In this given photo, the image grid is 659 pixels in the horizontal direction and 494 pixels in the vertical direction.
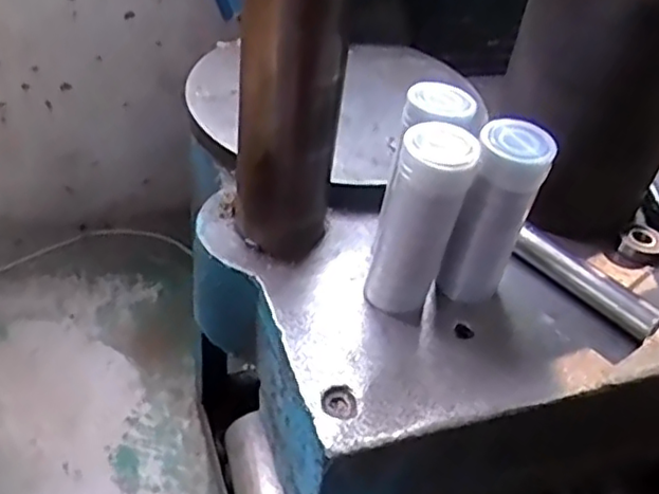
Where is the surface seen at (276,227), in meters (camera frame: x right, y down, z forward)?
(-0.036, -0.013, 0.466)

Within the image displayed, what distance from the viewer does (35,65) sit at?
3.126ft

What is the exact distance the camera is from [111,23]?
3.121ft

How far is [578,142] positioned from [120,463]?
64.4cm

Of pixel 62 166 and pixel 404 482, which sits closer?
pixel 404 482

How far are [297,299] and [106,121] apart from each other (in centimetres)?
70.9

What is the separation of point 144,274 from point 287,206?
673 mm

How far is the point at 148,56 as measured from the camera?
1.00 metres

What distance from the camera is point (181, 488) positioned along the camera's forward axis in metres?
0.82

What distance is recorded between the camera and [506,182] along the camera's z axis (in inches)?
15.19

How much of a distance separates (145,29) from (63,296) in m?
0.41

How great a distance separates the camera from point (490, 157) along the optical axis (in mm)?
383

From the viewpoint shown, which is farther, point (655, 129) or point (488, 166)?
point (655, 129)

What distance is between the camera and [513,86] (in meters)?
0.49

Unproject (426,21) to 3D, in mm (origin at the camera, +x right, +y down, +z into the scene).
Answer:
(129, -299, 917)

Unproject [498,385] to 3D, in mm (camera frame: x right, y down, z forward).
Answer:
(102, 84, 419)

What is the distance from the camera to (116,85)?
1.01 meters

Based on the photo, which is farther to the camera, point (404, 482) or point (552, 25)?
point (552, 25)

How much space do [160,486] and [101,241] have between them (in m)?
0.48

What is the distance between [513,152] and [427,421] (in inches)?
6.23

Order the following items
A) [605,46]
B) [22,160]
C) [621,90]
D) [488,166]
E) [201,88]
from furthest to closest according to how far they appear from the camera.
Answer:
[22,160]
[201,88]
[621,90]
[605,46]
[488,166]

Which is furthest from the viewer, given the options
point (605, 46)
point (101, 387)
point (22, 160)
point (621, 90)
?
point (22, 160)

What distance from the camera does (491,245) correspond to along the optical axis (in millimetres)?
424
